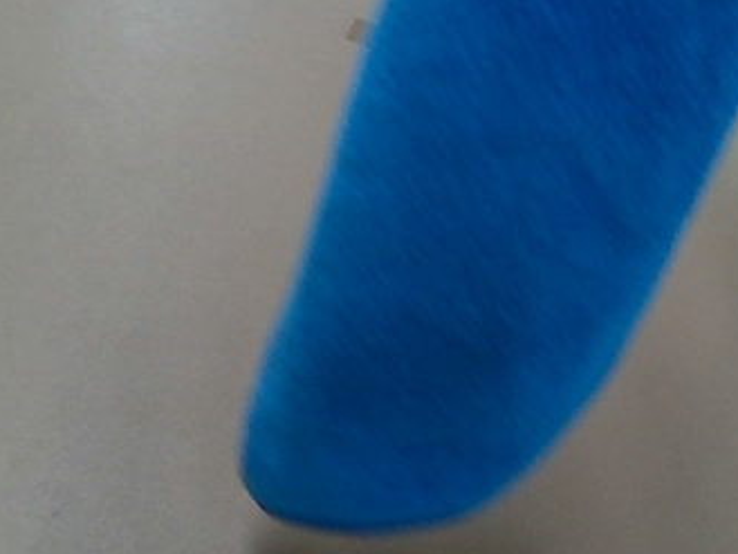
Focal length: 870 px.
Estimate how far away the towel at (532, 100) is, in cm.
20.1
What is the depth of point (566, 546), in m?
0.355
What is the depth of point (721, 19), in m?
0.182
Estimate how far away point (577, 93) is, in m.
0.189
